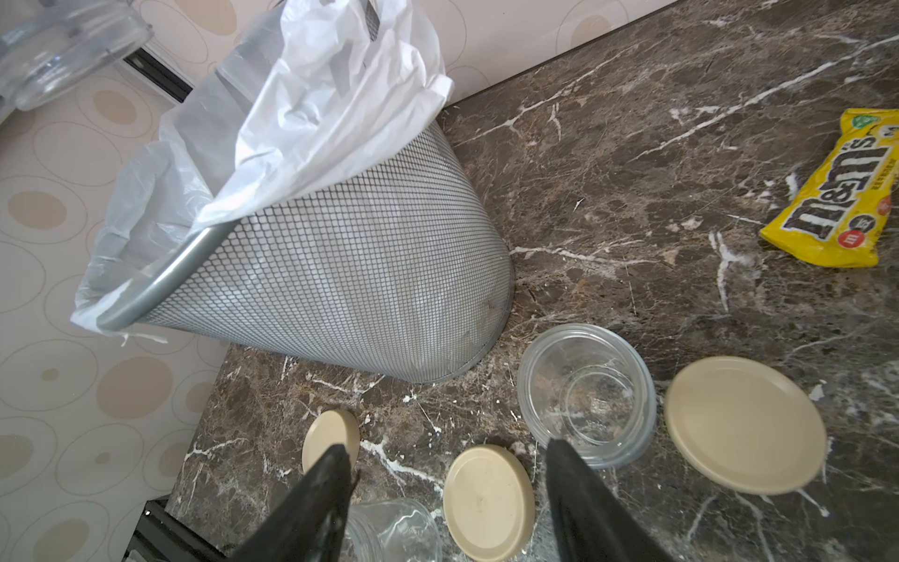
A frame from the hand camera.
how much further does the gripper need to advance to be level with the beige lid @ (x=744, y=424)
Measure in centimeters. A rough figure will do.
9 cm.
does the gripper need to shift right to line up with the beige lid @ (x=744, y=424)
Yes.
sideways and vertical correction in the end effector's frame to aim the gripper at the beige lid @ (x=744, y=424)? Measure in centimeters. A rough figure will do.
20 cm to the right, 9 cm down.
